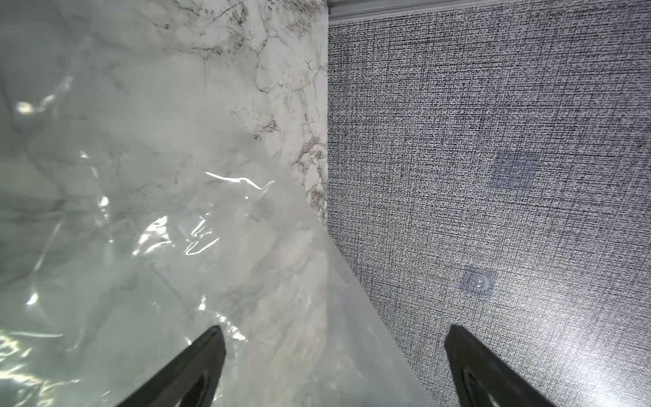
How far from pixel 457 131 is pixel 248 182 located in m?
0.388

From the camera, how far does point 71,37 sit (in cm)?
11.4

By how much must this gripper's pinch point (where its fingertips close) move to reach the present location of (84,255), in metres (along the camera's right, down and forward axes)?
(-0.143, -0.025, 0.035)

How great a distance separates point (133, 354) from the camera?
0.163 meters

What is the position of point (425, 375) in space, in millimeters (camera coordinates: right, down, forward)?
(251, 425, 613)

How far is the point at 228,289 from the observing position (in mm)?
245

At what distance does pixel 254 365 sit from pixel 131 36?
0.347 m

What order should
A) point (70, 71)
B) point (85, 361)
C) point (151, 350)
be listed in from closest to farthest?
point (70, 71) → point (85, 361) → point (151, 350)

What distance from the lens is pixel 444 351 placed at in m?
0.572

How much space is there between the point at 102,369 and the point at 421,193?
0.492 meters

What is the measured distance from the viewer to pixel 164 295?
178 mm

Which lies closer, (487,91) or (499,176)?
(487,91)

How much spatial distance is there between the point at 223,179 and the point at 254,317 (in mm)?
178

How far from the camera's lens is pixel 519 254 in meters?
0.449

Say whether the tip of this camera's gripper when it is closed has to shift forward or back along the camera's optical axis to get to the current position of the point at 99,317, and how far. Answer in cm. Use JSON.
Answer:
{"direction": "forward", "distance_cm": 4.6}

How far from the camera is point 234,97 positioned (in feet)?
0.701

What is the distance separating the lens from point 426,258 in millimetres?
519

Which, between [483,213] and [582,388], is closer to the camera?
[483,213]

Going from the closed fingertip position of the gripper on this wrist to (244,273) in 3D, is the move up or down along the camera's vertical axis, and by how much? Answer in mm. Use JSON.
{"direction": "down", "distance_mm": 22}

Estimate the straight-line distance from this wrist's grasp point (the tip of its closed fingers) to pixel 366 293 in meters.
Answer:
0.543

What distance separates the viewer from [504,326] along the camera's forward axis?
501mm

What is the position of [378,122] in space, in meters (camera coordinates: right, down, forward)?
(0.095, -0.164, 0.469)

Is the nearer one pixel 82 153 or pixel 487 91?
pixel 82 153

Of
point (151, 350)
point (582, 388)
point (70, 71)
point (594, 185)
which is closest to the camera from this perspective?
point (70, 71)

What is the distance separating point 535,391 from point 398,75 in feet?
1.546

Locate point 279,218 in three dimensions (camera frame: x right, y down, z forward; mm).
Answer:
(-75, 15, 320)

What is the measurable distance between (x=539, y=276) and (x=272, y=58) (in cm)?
58.8
